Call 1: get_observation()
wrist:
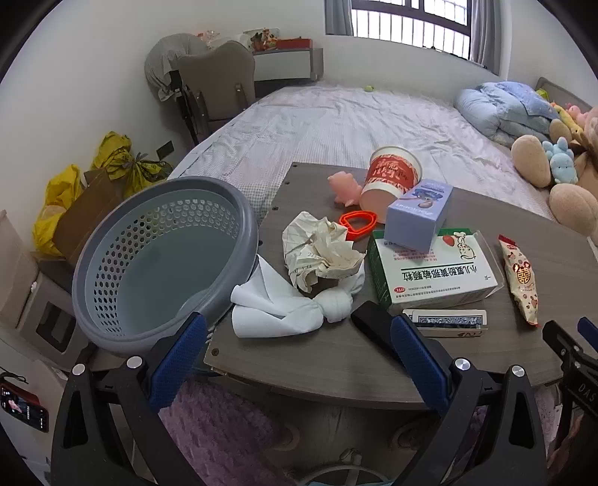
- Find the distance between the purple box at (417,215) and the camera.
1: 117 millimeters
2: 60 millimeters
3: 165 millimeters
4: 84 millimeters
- 3
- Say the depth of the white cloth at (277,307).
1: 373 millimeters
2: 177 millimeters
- 2
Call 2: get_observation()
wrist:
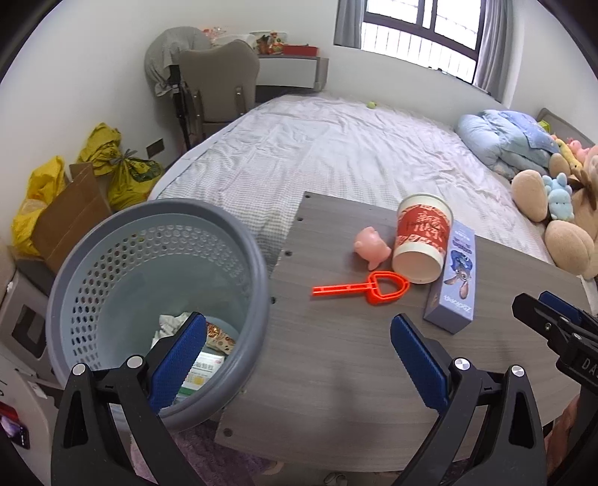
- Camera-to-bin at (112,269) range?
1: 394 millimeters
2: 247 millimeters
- 2
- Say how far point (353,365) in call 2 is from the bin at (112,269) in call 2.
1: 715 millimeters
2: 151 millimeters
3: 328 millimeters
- 3
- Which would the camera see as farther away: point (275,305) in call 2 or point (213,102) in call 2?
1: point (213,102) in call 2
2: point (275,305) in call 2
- 1
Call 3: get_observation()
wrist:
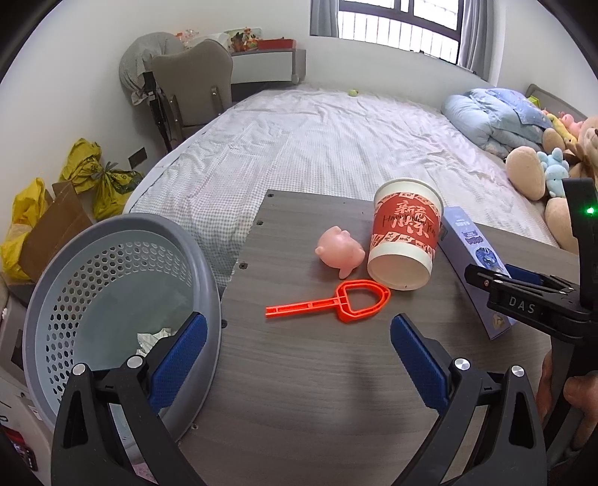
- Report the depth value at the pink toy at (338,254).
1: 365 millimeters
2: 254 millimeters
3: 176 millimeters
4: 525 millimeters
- 3
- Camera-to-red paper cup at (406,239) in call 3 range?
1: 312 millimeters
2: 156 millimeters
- 2
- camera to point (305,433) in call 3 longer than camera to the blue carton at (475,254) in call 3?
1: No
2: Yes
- 1
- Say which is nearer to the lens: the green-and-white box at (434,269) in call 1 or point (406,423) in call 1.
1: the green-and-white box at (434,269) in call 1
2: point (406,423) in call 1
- 1
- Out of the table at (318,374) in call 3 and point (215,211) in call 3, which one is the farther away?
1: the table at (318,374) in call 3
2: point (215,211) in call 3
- 2
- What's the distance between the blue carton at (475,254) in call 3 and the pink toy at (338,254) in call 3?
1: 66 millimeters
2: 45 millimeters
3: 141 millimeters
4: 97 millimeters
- 3
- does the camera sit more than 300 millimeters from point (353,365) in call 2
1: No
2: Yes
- 1
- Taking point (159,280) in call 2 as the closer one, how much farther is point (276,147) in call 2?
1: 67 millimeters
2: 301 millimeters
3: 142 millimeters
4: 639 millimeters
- 2
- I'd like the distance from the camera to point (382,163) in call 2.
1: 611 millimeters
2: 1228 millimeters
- 1
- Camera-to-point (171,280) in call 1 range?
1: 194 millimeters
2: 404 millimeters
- 2
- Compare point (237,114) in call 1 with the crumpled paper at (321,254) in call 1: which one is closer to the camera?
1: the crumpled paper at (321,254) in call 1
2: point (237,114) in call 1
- 1
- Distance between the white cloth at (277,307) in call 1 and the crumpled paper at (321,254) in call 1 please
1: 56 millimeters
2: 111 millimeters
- 1
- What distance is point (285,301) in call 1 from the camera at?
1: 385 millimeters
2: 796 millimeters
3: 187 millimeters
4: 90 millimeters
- 3
